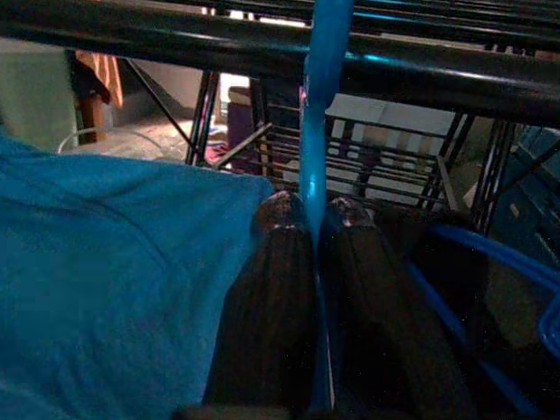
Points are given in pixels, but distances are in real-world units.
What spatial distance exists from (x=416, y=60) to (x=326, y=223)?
78 mm

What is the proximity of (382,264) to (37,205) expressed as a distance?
202 mm

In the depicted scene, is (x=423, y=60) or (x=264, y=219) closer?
(x=264, y=219)

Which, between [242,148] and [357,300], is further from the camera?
[242,148]

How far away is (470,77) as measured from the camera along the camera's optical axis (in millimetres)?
129

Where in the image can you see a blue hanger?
(319, 92)

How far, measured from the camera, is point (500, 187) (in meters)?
0.736

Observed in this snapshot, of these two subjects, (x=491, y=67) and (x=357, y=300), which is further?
(x=491, y=67)

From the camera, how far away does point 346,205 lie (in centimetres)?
8.8

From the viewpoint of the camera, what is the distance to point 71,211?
0.671 feet

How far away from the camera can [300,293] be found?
0.209ft

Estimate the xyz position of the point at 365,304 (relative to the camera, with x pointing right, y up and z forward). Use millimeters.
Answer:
(14, -16, 62)

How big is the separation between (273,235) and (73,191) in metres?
0.171

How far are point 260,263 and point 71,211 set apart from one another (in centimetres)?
17.7

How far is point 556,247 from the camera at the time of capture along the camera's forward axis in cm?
63.9

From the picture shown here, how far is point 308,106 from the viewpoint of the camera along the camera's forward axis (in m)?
0.110

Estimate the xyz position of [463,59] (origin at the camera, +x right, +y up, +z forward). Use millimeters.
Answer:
(65, 54, 129)

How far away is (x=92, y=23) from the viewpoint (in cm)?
15.5
